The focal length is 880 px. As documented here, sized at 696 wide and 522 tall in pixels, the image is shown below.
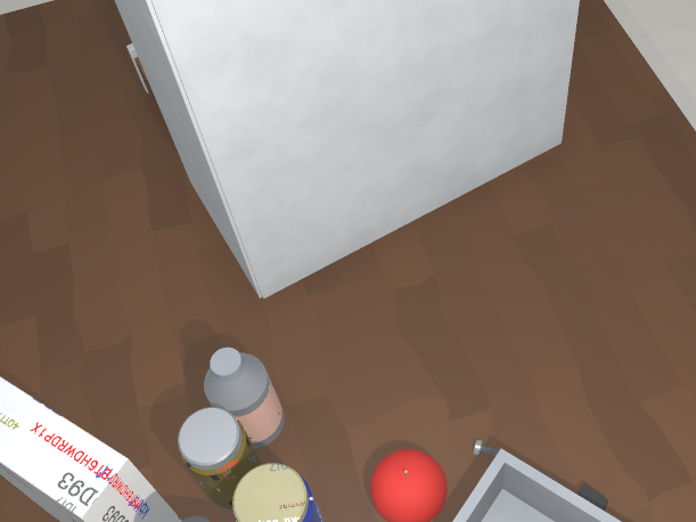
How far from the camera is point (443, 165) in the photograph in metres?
1.030

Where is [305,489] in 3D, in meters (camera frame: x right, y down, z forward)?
(-0.036, 0.197, 0.765)

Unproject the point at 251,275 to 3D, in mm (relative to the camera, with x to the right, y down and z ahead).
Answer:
(-109, 16, 1004)

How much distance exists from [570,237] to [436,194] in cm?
16.7

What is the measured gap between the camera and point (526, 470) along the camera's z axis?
0.815 metres

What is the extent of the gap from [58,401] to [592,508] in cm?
58.7

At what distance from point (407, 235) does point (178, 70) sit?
1.354ft

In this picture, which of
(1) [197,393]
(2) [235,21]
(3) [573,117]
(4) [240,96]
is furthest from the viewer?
(3) [573,117]

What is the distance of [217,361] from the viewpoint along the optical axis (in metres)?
0.843

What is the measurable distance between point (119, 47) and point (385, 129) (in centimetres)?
57.1

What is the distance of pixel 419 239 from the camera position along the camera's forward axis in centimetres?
106.5

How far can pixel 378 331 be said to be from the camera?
100.2 centimetres

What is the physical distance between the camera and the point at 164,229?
111.9 centimetres

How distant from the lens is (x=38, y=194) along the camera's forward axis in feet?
3.858

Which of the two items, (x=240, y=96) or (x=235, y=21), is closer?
(x=235, y=21)

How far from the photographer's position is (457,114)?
3.191 feet

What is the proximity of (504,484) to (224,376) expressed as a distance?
29.5 cm

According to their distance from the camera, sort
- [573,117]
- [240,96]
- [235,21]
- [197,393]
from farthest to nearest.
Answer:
[573,117], [197,393], [240,96], [235,21]

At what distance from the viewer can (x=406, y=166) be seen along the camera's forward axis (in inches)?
39.19

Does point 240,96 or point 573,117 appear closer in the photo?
point 240,96

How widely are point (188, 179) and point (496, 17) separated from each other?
470 millimetres

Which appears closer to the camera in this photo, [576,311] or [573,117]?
[576,311]

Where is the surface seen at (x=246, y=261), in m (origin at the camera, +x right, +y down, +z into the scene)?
(-0.112, 0.001, 0.982)
